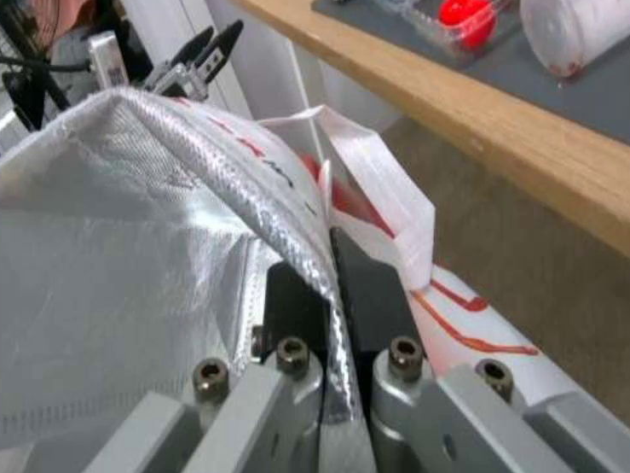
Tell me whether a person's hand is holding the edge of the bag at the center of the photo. No, a gripper is.
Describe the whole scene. A gripper with black fingertips pinches the edge of an open bag with a shiny silver lining and a white outside with red markings. To the right is a table with a wooden edge and a dark gray top, holding a bright red object and a clear container. Another metal and black mechanical device is visible at the upper left.
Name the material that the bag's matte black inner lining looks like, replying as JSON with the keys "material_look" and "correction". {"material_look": "metallic foil", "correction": "The bag's inner lining is shiny silver, not matte black."}
What distance separates the bag near column 135, row 252 from the camera? (Unit: millimetres) Use a full sentence. The camera is 172 mm from the bag near column 135, row 252.
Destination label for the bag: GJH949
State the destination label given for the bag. GJH949
